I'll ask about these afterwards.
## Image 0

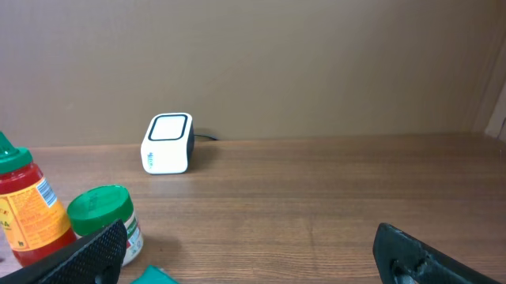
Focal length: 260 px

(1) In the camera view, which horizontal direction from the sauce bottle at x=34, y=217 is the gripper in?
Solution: Right.
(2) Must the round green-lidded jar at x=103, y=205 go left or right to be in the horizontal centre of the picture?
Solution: Right.
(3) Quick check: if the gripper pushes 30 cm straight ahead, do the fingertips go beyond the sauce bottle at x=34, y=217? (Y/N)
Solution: Y.
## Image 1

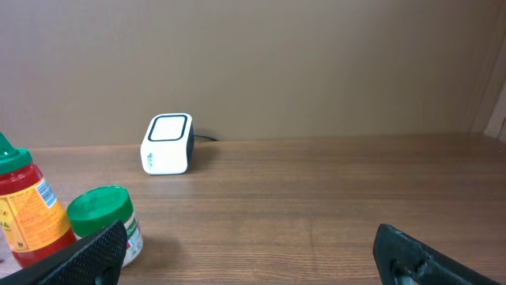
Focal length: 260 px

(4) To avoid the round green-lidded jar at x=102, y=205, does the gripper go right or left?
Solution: Right.
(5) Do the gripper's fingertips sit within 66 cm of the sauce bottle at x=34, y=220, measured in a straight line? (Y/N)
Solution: Y.
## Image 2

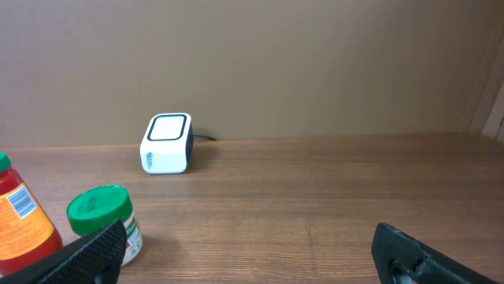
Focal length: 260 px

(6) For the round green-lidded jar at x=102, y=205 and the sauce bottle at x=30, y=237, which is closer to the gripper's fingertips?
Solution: The round green-lidded jar.
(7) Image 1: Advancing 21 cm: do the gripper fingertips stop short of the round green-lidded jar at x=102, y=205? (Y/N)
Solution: N.
